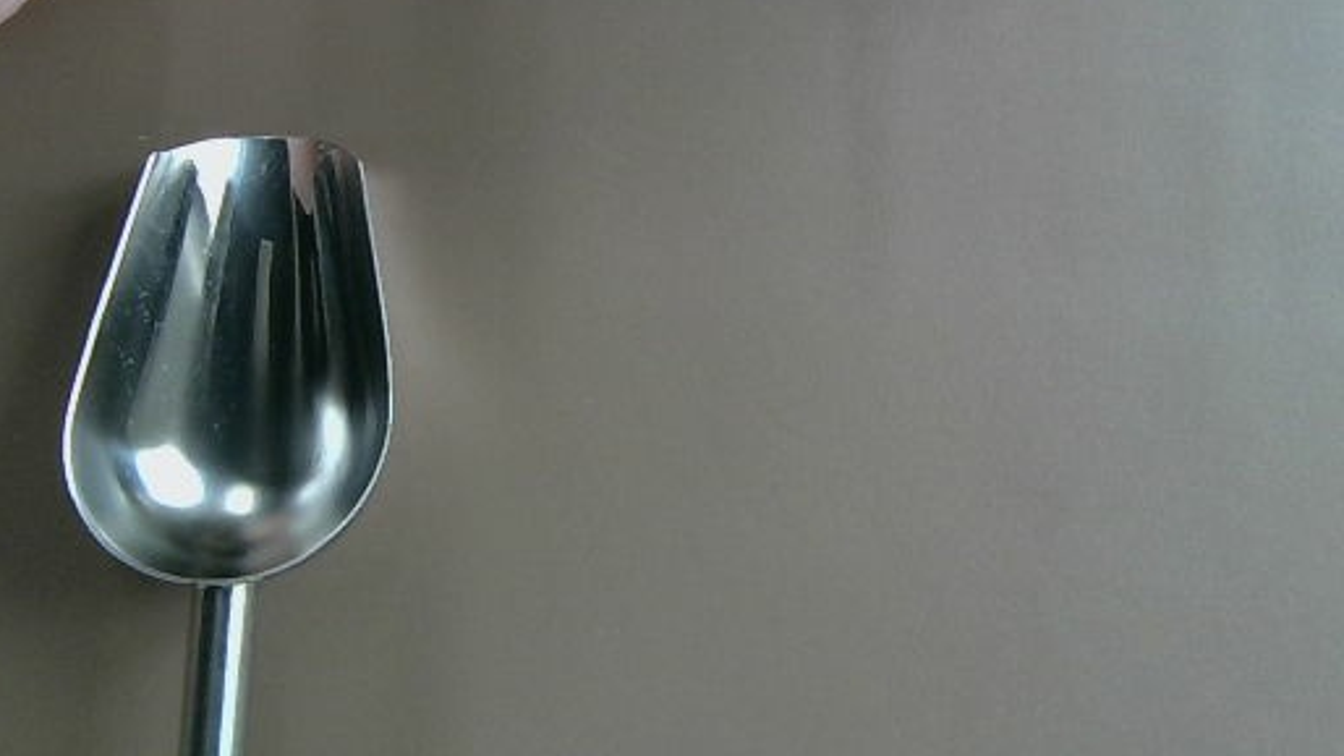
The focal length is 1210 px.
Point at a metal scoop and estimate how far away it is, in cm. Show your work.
Location: (231, 393)
Opposite edges: (66, 457), (334, 537)
Apparent size = √((334 − 66)² + (537 − 457)²) = 280 px
True size ≈ 8.4 cm
Distance = focal length × true size / apparent size = 1210 × 8.4 / 280 = 36.3 cm
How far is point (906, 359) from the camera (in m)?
0.42
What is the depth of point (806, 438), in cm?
41.5
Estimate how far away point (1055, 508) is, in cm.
41.6
